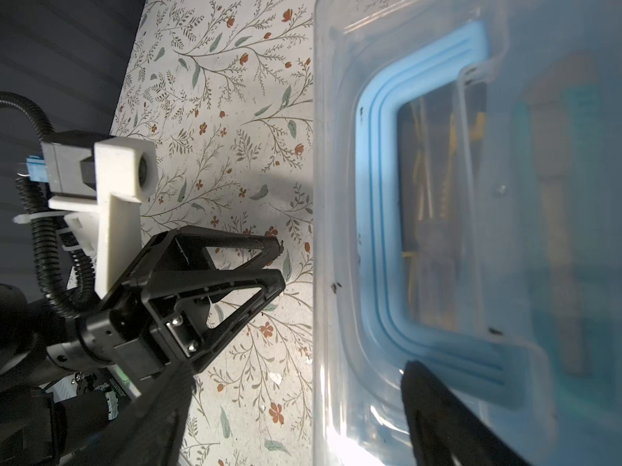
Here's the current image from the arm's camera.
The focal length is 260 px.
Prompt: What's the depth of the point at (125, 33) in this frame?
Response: Estimated at 51.9 centimetres.

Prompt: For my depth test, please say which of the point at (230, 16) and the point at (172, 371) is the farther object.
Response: Looks like the point at (230, 16).

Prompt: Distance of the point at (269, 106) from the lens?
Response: It's 31.4 centimetres away.

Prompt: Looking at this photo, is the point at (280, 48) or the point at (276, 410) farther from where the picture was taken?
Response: It would be the point at (280, 48).

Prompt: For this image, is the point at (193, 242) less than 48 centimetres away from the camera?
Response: Yes.

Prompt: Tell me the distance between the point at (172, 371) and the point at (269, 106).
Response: Just about 29.8 centimetres.

